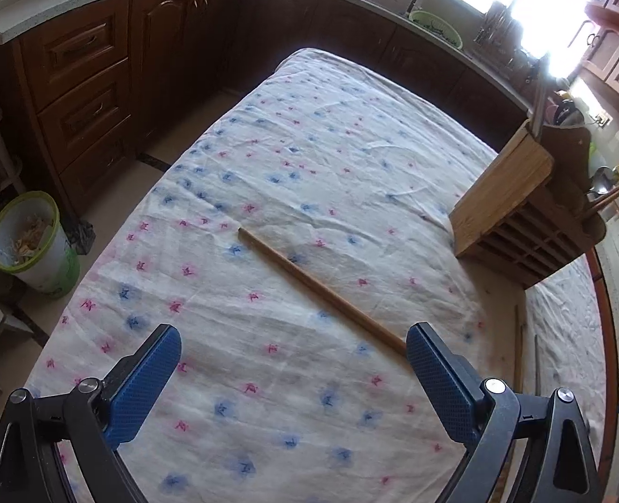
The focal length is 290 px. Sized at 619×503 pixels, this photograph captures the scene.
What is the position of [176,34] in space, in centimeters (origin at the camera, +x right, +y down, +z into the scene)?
(-46.6, -78.3, 74.2)

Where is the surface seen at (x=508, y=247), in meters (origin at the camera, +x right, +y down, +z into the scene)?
(0.197, -0.002, 0.238)

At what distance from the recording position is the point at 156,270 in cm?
16.1

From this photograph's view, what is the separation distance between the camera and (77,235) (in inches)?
30.03

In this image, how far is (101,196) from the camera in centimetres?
88.3

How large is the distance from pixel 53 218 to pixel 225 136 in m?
0.718

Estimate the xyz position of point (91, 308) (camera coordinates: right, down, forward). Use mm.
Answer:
(-129, 35, 135)

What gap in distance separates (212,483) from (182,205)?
0.181 m

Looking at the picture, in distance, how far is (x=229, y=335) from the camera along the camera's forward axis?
15.9 cm

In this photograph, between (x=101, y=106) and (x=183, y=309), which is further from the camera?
(x=101, y=106)

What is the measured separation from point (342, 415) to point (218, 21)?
4.591 ft

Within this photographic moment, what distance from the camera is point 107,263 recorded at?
151 millimetres

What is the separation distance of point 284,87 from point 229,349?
0.302 metres

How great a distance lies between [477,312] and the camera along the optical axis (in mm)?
234

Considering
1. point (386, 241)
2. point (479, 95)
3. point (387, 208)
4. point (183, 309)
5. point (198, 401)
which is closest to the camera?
point (198, 401)

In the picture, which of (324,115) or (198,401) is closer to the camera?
(198,401)

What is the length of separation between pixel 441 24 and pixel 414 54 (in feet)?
1.330

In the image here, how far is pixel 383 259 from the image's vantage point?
0.225m

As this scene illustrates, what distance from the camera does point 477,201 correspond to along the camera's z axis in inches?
9.87

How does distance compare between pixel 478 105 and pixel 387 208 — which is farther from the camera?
pixel 478 105

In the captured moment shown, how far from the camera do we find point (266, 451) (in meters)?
0.132

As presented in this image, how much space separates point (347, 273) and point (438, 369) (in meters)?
0.127

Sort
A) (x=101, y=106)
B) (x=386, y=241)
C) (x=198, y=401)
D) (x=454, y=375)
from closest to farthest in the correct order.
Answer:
(x=454, y=375) < (x=198, y=401) < (x=386, y=241) < (x=101, y=106)
